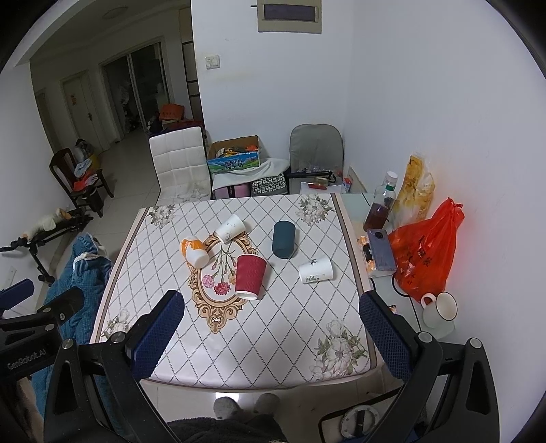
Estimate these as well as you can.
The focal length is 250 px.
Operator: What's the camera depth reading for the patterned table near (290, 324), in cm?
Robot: It's roughly 67.2cm from the lens.
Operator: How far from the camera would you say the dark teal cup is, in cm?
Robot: It's 81.2cm away.
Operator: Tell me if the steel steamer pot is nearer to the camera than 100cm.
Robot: I can't answer that: there isn't a steel steamer pot in the photo.
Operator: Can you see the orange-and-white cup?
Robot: yes
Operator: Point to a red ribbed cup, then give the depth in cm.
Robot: (250, 277), 70.4cm
